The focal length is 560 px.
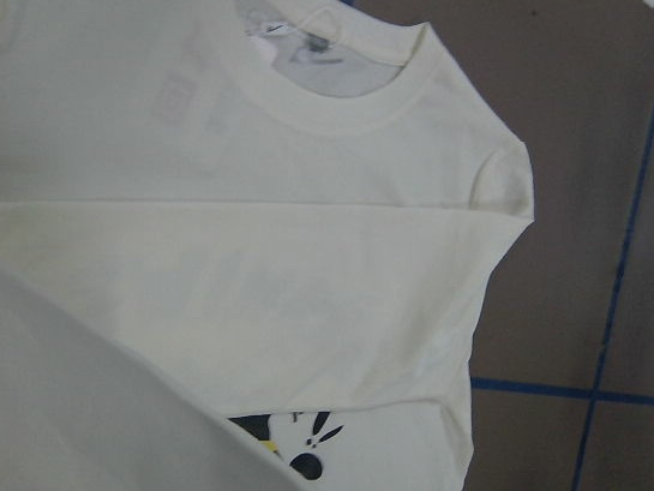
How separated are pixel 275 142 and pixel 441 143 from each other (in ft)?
0.500

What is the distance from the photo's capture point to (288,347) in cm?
38.4

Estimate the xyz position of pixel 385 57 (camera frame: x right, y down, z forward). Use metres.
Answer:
(0.045, -0.144, 0.432)

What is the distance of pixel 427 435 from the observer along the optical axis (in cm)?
45.9

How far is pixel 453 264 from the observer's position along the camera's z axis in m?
0.472

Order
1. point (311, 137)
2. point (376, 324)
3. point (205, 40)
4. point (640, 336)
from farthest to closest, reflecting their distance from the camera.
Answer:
point (640, 336), point (376, 324), point (311, 137), point (205, 40)

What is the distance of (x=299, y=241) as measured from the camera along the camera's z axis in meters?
0.393

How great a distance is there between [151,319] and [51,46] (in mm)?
164

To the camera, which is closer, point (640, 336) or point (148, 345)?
point (148, 345)

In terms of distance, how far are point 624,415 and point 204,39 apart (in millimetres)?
576

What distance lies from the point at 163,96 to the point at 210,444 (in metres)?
0.221

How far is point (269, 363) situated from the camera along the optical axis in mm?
376

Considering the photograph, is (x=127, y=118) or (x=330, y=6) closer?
(x=127, y=118)

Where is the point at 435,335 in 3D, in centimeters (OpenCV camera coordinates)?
(8.9, 7.5, 46.2)

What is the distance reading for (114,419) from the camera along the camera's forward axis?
0.228 m

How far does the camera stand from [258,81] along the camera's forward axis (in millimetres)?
376

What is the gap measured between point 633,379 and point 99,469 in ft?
1.921

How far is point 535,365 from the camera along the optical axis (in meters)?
0.532

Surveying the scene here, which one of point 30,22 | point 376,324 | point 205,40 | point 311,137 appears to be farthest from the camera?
point 376,324

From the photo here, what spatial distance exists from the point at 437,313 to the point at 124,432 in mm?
295

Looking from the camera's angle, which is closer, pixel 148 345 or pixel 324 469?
pixel 148 345

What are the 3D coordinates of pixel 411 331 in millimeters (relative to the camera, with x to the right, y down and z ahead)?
(68, 70, 448)

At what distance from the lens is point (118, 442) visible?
22.9 cm
